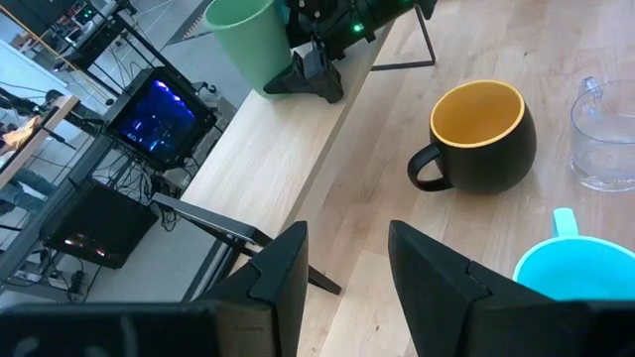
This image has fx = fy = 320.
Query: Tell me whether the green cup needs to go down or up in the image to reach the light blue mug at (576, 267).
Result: down
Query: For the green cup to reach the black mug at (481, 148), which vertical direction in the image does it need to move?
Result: down
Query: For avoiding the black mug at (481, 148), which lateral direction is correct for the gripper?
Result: left
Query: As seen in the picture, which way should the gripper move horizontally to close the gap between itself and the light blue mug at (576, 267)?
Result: right
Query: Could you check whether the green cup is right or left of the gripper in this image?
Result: left
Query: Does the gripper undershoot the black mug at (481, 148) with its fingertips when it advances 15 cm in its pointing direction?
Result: Yep
